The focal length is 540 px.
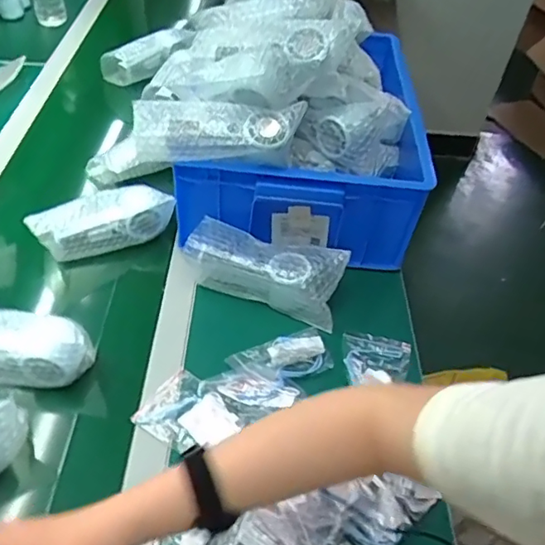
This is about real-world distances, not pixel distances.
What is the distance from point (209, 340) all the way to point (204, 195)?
20.6 centimetres

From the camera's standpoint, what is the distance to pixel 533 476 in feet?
0.781

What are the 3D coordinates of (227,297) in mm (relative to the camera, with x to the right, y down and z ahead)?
(-62, 35, 750)

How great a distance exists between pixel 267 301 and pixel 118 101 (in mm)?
638

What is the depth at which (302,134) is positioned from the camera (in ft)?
2.427

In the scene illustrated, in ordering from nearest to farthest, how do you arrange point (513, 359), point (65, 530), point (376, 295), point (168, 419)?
point (65, 530) < point (168, 419) < point (376, 295) < point (513, 359)

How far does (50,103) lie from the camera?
135.9 centimetres

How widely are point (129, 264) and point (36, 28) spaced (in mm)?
807

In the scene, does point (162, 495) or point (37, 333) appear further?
point (37, 333)

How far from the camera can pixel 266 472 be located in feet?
1.285

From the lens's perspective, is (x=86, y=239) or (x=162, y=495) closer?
(x=162, y=495)

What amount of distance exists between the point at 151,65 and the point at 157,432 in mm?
800

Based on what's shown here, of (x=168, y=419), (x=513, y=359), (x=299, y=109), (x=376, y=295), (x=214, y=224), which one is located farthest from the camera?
(x=513, y=359)

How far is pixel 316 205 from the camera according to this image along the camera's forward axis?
28.18 inches

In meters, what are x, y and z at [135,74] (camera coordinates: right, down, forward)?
(-0.284, -0.412, 1.125)

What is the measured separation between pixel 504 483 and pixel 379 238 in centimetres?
51.8

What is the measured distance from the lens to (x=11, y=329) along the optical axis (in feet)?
2.004

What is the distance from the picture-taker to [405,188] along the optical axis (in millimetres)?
684

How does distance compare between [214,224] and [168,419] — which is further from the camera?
[214,224]

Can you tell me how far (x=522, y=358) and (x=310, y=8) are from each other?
4.578 feet

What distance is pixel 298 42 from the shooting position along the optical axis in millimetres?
673

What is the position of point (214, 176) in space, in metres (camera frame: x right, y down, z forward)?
(-0.075, -0.124, 0.702)

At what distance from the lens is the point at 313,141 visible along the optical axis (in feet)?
2.424
